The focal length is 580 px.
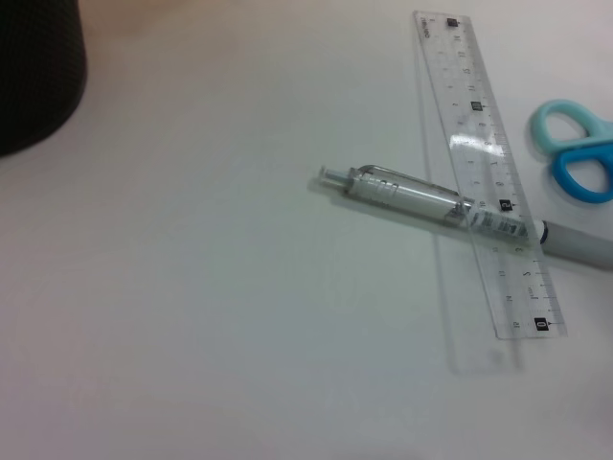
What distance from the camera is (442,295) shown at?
233mm

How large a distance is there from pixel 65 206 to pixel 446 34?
18.9cm

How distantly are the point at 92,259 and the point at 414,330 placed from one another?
12.2cm

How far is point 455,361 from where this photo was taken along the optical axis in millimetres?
224

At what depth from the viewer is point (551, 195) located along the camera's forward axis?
26.2cm

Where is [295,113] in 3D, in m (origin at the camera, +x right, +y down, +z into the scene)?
(-0.002, -0.050, 0.247)

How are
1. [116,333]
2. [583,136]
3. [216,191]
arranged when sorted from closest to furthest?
[116,333] < [216,191] < [583,136]

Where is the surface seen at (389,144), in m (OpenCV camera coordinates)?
(0.039, -0.038, 0.252)

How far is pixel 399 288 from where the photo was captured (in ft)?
0.753

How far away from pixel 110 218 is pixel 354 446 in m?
0.119

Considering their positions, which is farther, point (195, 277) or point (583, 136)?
point (583, 136)

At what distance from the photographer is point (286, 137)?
9.52 inches

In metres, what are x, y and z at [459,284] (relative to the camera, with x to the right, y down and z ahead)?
(0.064, 0.021, 0.236)

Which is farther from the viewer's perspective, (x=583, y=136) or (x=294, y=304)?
(x=583, y=136)

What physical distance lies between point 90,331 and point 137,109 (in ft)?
0.289

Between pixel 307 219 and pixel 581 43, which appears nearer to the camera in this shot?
pixel 307 219

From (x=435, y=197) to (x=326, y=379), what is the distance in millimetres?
85

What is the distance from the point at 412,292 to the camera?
23.0 cm

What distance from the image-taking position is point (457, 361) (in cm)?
22.4

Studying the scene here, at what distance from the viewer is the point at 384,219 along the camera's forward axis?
0.783 ft

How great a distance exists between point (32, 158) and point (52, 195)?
1.6 centimetres

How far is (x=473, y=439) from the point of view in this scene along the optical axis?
215 mm

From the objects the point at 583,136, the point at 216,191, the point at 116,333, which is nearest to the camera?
the point at 116,333
